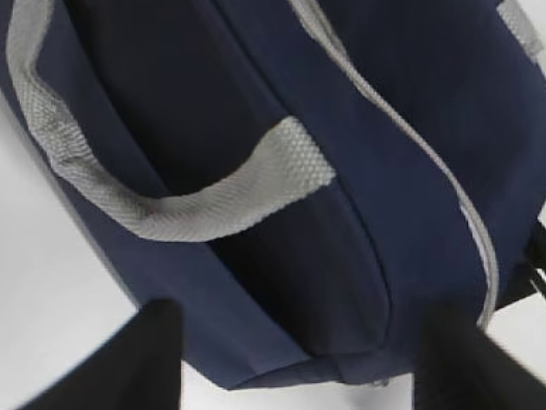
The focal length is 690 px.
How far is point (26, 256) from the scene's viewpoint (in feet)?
1.237

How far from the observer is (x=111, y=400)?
8.4cm

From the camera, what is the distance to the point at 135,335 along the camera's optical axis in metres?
0.101

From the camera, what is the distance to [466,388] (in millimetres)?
94

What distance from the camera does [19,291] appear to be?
374mm

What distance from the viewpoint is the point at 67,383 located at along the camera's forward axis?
88mm

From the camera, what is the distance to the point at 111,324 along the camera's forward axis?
382 millimetres

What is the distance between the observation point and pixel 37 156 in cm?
38.4

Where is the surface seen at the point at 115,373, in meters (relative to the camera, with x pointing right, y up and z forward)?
(-0.020, -0.021, 0.090)

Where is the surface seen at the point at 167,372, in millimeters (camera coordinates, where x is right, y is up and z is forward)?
(-16, -25, 107)

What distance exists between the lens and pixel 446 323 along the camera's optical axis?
109mm

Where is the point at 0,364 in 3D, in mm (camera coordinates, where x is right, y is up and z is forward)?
(-140, -82, 367)
